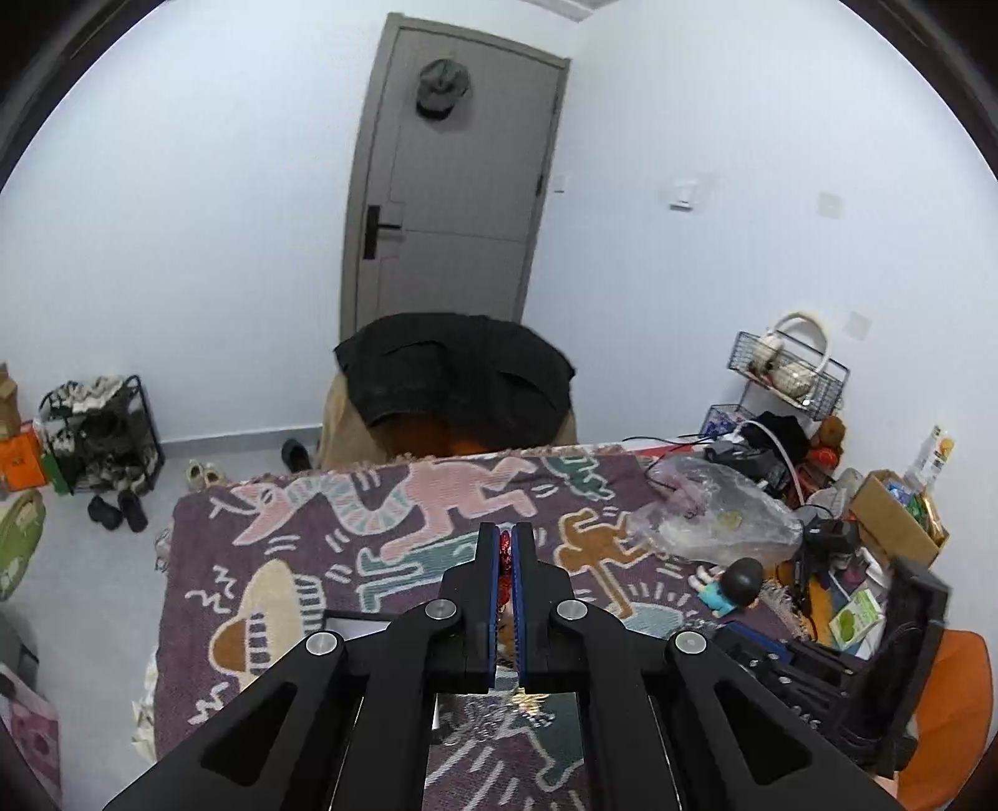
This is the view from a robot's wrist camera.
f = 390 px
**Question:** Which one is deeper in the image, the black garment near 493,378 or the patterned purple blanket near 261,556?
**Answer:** the black garment

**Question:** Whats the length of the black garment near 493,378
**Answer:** 48.0 cm, roughly.

